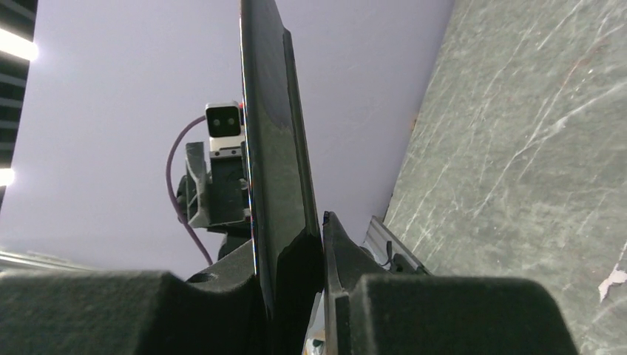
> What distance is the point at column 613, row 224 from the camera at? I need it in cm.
Roughly 28.8 cm.
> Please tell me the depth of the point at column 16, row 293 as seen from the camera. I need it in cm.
Roughly 3.3 cm.
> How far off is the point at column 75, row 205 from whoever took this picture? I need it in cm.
Roughly 75.3 cm.
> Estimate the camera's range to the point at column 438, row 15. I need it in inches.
Roughly 30.8 in.
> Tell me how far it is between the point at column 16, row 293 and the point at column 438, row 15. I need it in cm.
Roughly 91.1 cm.
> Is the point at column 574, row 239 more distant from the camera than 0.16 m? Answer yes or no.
Yes.
